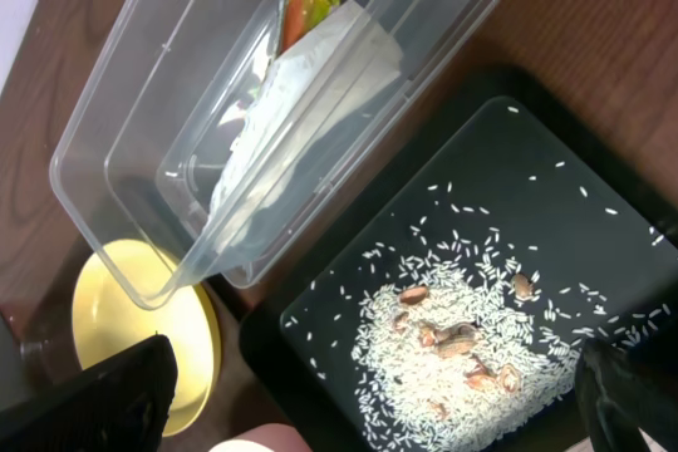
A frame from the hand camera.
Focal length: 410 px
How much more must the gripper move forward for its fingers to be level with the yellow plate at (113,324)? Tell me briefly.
It's 25.7 centimetres.

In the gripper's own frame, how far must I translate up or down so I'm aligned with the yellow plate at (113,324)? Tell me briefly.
Shift 19.2 centimetres down.

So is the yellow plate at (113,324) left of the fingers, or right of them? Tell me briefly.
Going by the photo, left.

